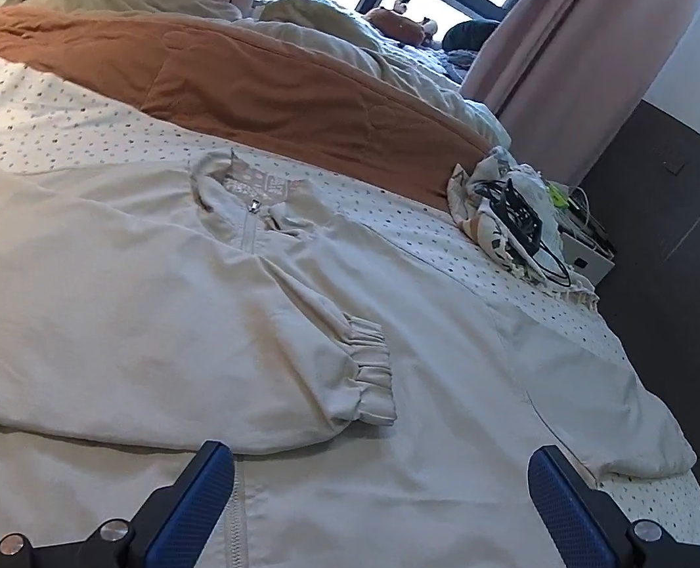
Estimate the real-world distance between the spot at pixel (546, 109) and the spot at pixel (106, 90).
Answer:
Looks like 1474 mm.
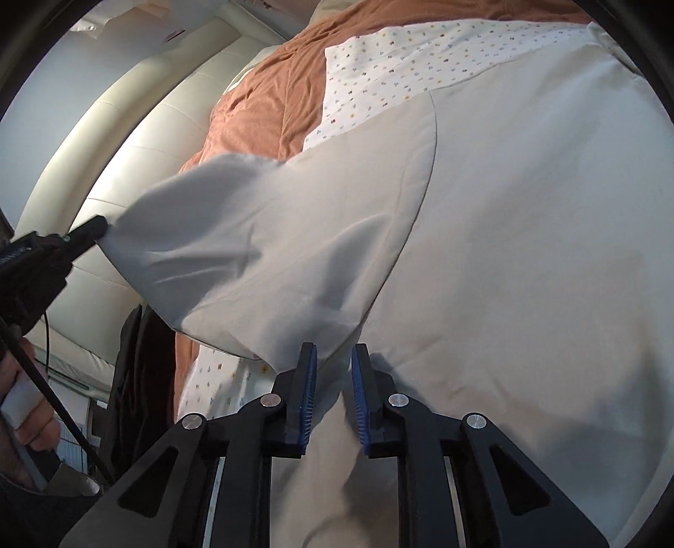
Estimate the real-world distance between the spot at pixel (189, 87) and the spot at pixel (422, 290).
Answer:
Looks like 1192 mm.
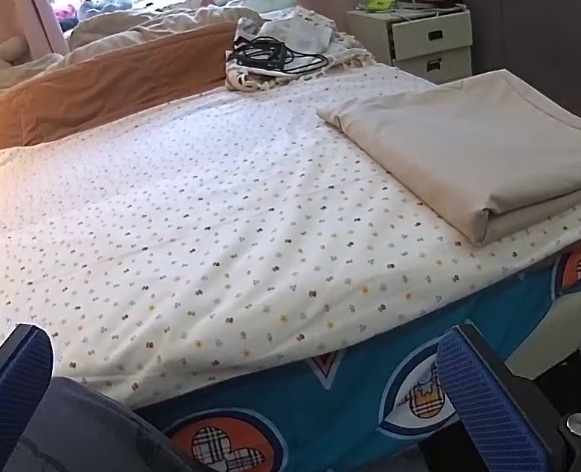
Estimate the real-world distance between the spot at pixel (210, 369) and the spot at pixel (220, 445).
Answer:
Looks like 110 mm.
